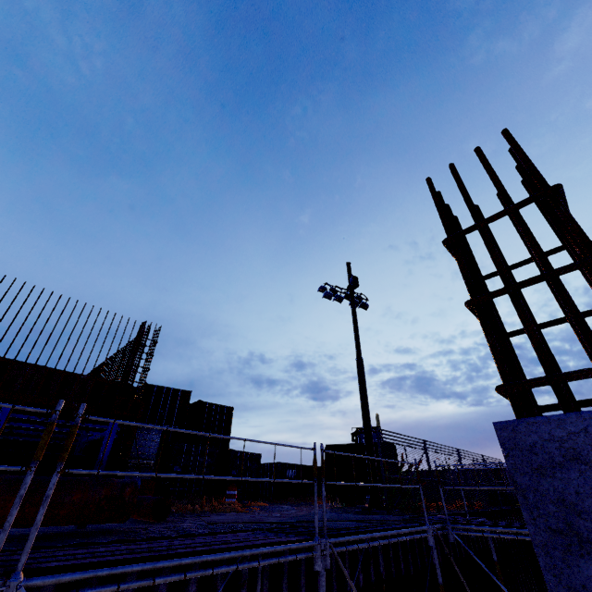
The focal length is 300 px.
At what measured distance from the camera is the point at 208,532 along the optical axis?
5.20 meters

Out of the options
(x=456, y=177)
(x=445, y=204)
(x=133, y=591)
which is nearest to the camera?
(x=456, y=177)

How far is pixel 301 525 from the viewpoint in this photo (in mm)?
6188

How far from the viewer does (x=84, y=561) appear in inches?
113

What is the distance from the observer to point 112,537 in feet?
15.2

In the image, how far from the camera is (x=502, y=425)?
108 cm

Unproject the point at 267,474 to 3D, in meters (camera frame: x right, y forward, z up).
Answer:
(-2.17, 22.80, -13.78)

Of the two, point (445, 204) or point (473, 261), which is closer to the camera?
point (473, 261)

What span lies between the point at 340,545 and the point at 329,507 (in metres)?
8.86

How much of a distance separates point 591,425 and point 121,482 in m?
6.97

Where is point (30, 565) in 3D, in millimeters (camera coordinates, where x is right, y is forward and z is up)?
(-2413, 2695, -2455)

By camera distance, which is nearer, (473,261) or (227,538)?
(473,261)

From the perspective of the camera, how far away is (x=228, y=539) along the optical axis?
4418 mm

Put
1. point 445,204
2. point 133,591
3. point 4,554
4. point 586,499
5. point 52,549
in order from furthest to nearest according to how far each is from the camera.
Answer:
point 133,591 > point 52,549 > point 4,554 > point 445,204 > point 586,499

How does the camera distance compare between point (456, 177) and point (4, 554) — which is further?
point (4, 554)

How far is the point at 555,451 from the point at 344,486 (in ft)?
56.6

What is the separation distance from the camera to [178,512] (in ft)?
28.2

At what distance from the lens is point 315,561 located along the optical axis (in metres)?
4.52

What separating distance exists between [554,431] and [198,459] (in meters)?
16.7

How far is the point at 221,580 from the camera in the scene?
4.93 metres

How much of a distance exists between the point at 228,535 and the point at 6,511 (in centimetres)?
330

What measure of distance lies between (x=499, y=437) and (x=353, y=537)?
5594 millimetres

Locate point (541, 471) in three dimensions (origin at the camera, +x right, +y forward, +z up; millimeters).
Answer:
(799, 963, -570)
